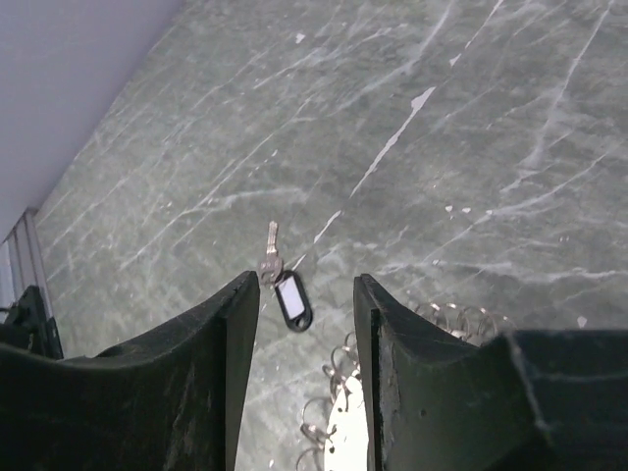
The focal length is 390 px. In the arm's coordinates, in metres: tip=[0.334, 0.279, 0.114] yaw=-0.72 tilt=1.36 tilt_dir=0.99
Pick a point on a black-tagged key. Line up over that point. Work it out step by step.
Black-tagged key: at (295, 306)
Spot straight below the gripper: (411, 324)
Offset right in the image ≈ -0.082 m
Offset up in the image ≈ 0.021 m
Image right, in the arm's axes = (cos(yaw), sin(yaw)) = (cos(-0.72), sin(-0.72)) = (0.752, -0.659)
Image up, in the arm's axes = (-sin(yaw), cos(yaw)) = (0.659, 0.752)
Move = offset right × image right + offset up × image up = -0.082 × (0.752, -0.659) + 0.021 × (0.659, 0.752) = (-0.048, 0.070) m
New position = tip + move = (0.334, 0.279) + (-0.048, 0.070) = (0.286, 0.349) m
Length of the move = √((-0.048)² + 0.070²) = 0.085 m
Already lined up (within 0.02 m)? 0.085 ≥ 0.02, so no
